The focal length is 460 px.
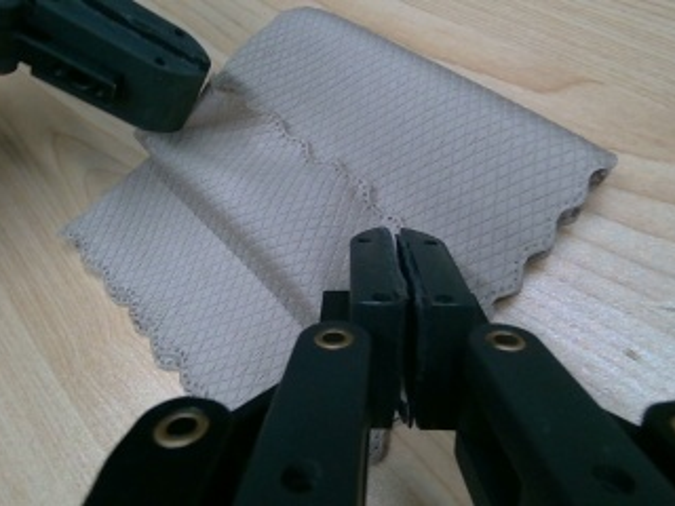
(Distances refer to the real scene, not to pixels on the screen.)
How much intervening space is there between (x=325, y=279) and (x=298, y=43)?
0.10m

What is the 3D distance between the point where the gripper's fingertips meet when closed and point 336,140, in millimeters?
52

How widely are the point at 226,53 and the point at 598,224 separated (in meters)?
0.15

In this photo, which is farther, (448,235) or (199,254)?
(199,254)

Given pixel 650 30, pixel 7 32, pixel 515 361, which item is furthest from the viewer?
pixel 650 30

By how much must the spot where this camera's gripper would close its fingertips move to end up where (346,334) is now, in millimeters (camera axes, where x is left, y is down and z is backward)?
(12, 6, 42)

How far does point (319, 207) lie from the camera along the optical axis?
0.12 m

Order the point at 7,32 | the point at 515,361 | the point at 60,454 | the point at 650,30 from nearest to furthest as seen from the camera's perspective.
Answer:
the point at 515,361 → the point at 7,32 → the point at 60,454 → the point at 650,30

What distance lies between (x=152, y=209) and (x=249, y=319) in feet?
0.20

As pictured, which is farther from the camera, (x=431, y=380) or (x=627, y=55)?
(x=627, y=55)

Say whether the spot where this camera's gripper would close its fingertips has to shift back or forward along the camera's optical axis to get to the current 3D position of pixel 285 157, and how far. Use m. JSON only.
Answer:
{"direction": "forward", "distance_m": 0.026}

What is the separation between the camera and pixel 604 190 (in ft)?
0.40

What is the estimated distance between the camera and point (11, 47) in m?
0.10

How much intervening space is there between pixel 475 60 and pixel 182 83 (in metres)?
0.10

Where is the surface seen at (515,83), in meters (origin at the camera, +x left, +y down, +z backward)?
(-0.058, -0.055, -0.147)

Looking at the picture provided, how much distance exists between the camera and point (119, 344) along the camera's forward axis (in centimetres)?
13.6

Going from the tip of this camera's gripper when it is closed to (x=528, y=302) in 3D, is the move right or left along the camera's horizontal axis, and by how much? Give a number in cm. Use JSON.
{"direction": "right", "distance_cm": 3.3}

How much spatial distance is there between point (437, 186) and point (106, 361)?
0.10 metres

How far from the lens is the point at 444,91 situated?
0.13m

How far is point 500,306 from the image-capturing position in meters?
0.10

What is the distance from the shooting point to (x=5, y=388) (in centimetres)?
13.8

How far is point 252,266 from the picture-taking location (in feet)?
0.40

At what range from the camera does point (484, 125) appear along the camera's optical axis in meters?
0.12

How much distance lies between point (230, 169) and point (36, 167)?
0.10 m

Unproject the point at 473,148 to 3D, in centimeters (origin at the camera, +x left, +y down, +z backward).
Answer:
(-3.5, -2.7, -11.6)

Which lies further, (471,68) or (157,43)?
(471,68)

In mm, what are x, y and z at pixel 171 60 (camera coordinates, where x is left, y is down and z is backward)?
(40, -47, -112)
